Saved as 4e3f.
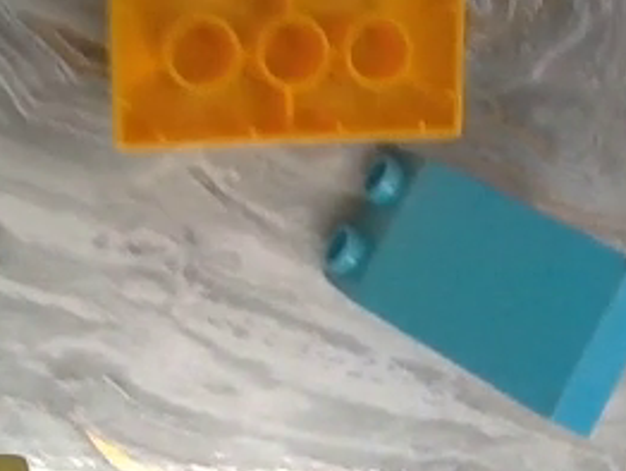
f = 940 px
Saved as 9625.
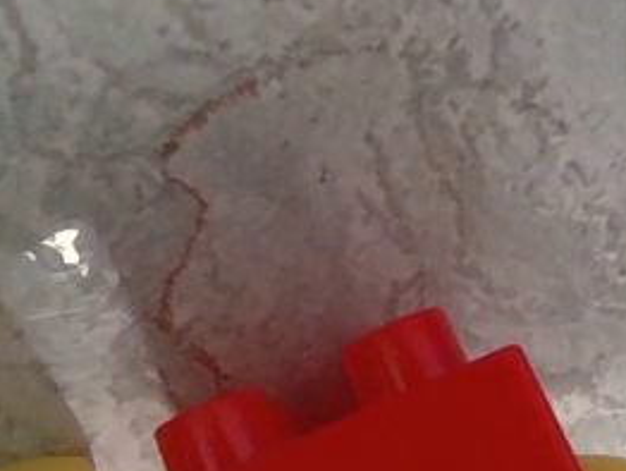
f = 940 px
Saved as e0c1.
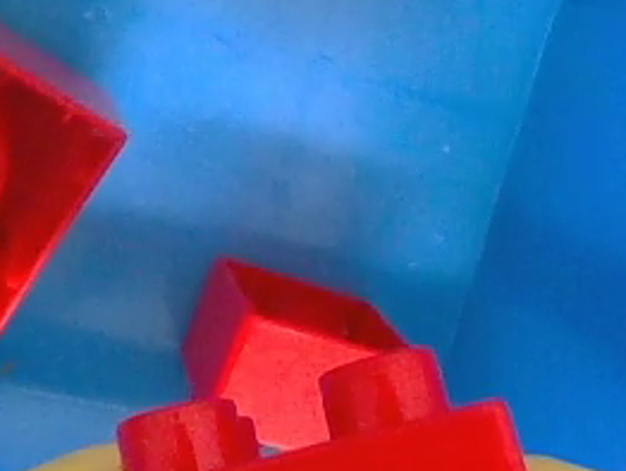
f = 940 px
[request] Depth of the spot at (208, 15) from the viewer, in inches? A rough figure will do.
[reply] 6
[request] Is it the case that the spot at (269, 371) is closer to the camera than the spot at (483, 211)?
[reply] Yes.
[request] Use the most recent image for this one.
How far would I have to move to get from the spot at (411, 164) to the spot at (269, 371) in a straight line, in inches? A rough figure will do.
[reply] 2
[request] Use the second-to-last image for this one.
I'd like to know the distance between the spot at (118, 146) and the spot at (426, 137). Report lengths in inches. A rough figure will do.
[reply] 1
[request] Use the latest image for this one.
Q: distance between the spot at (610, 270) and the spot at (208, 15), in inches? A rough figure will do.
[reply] 3
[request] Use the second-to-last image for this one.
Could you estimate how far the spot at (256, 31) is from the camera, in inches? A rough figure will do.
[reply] 3
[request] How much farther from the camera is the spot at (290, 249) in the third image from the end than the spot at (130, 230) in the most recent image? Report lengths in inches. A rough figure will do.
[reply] 1
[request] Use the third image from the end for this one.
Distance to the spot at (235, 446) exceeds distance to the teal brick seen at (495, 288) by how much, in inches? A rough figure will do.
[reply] 1
